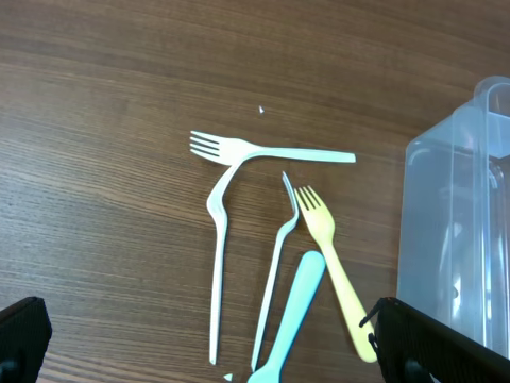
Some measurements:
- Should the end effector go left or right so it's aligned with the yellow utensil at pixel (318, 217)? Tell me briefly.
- The yellow utensil? right.
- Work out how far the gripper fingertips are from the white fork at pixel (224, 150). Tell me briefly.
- 24.1 cm from the fingertips.
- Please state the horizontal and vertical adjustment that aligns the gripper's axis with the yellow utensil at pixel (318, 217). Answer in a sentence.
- Move 9.5 cm to the right and 8.7 cm down.
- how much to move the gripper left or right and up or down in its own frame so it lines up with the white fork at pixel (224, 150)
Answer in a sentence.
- To line the gripper up with the white fork at pixel (224, 150) in its own frame, it should move 0.9 cm to the right and 3.6 cm down.
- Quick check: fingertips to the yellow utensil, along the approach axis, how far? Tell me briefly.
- About 20.3 cm along the axis.
